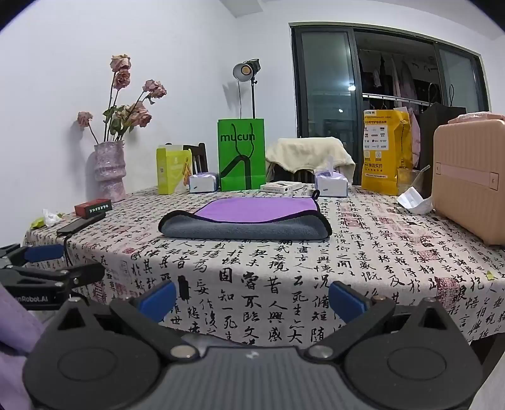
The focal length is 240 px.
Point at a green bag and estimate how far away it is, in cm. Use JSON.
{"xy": [240, 138], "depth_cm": 80.6}
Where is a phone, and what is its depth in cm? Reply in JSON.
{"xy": [79, 224], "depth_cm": 48.6}
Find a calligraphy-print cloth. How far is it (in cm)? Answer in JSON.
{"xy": [258, 292], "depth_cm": 27.6}
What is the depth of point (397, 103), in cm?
246.3
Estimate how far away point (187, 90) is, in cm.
133.5
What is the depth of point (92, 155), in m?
0.75
